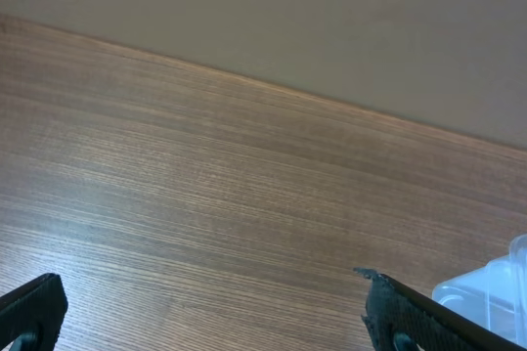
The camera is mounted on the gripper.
> gap between jaw tips and the container located at column 485, row 294, in cm? Answer in JSON.
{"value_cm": 31.2}
